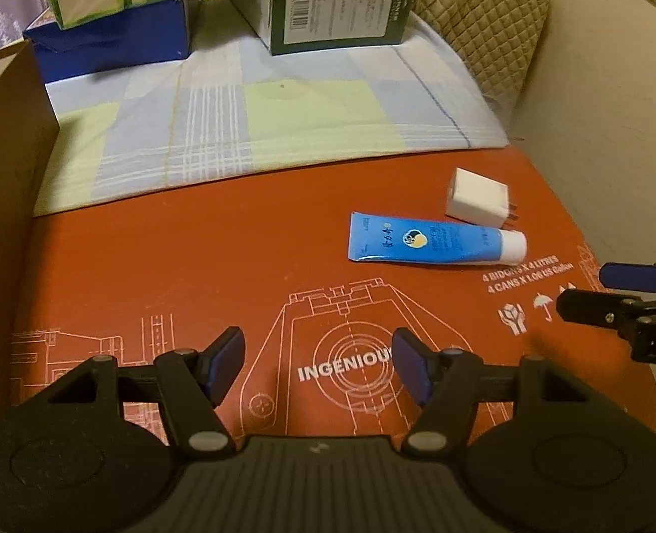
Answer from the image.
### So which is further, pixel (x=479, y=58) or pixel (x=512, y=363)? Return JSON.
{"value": "pixel (x=479, y=58)"}

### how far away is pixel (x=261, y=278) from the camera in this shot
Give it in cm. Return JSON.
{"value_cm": 25.7}

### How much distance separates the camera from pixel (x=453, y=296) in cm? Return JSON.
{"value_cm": 26.5}

